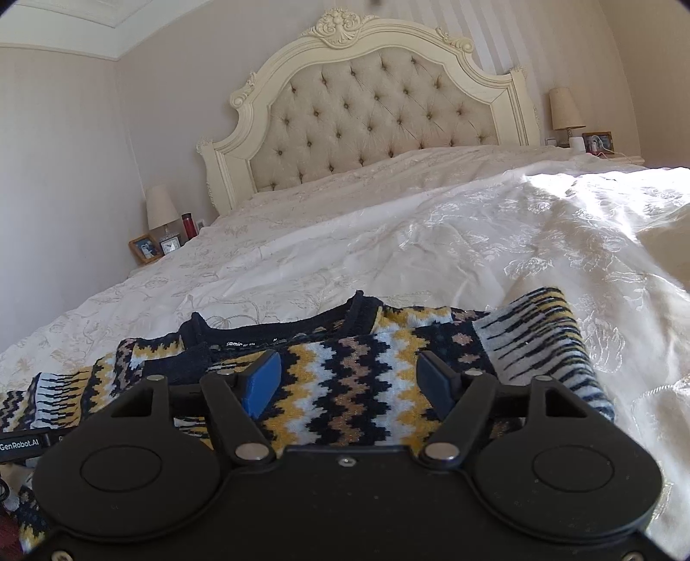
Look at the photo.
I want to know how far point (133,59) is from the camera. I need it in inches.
roughly 56.5 inches

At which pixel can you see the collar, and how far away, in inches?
(276,332), 11.0 inches

